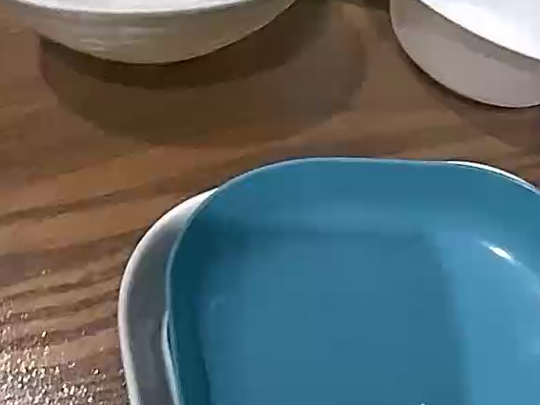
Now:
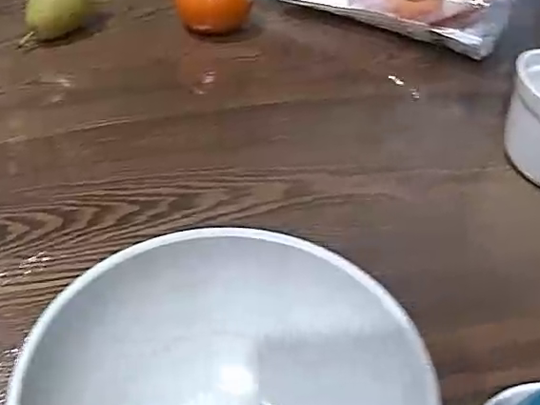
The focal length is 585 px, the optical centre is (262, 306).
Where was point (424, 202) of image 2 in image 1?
hidden
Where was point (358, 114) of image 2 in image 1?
out of view
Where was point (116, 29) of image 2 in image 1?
out of view
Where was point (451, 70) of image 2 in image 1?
out of view
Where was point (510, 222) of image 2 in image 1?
hidden
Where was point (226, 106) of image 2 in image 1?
out of view
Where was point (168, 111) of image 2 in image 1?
out of view
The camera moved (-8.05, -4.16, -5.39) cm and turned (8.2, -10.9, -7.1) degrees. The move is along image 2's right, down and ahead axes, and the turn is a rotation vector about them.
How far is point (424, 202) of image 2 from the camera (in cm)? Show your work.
Match in image 1: hidden, so can't triangulate
Estimated depth ~ 31.9 cm
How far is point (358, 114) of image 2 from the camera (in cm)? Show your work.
Match in image 1: out of view, so can't triangulate
Estimated depth ~ 36.6 cm
